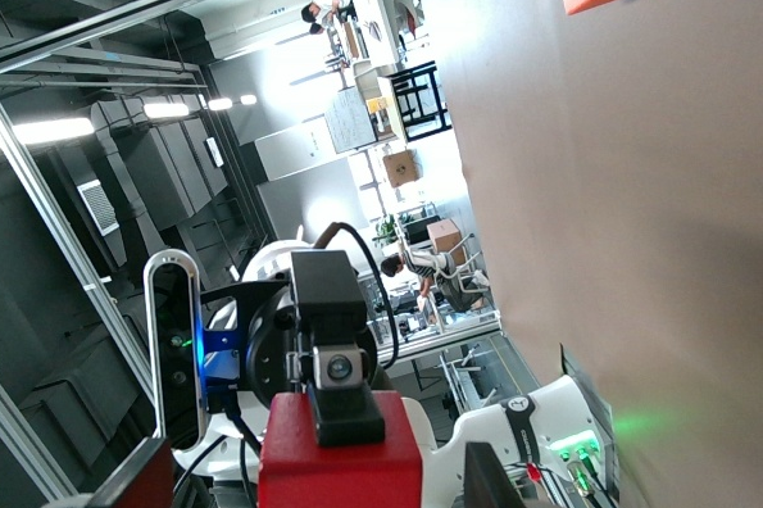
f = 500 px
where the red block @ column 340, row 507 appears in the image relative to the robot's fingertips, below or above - below
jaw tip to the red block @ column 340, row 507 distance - 1.8 cm
